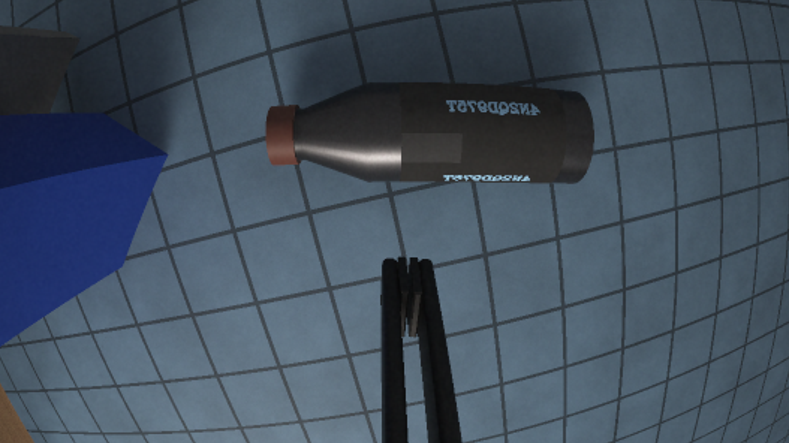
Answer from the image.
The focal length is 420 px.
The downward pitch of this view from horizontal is 77°.
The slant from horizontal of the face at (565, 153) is 18°.
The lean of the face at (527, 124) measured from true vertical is 79°.
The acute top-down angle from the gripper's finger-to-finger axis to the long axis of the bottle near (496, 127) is 2°.
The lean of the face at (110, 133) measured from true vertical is 0°.
